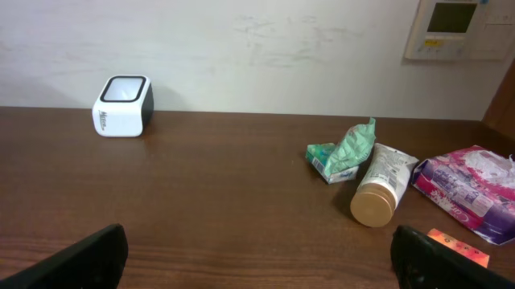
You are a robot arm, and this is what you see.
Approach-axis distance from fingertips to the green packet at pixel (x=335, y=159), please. Still 10 in.
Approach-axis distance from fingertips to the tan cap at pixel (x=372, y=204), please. Still 7 in.
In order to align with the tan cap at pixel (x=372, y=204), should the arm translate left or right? Right, I think.
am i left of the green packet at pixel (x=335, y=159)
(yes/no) Yes.
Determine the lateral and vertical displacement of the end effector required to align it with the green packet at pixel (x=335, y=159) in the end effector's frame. It's 4 in right and 4 in down in the gripper's frame.
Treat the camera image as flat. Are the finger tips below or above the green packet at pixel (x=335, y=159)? In the camera image, the finger tips are below the green packet at pixel (x=335, y=159).
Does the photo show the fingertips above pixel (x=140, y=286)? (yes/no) Yes.
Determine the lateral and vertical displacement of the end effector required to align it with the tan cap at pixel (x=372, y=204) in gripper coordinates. To line the gripper up with the tan cap at pixel (x=372, y=204) in its own frame, it should move 6 in right and 5 in down.
